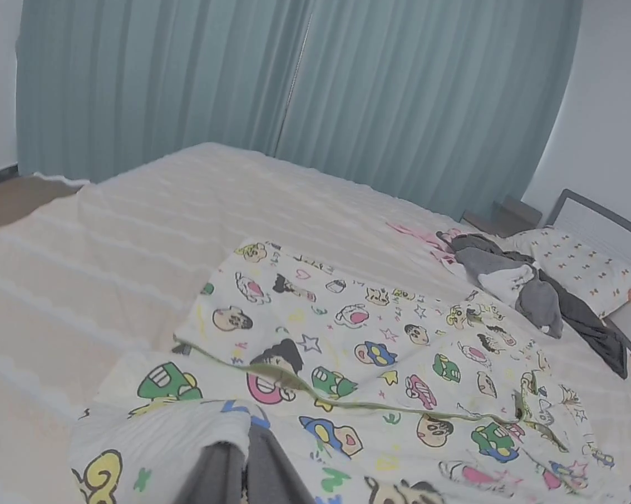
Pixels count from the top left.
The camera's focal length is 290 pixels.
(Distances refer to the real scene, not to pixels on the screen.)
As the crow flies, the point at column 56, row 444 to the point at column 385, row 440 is 23.8 cm.
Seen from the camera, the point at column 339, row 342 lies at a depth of 31.9 cm.
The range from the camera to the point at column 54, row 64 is 104.8 cm.
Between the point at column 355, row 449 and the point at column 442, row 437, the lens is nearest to the point at column 355, row 449.
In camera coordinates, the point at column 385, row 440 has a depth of 20.2 cm.
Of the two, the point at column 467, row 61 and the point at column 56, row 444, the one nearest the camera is the point at column 56, row 444.
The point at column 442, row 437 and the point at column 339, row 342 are 14.5 cm apart.
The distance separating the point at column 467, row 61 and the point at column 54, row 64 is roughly 231.6 cm.
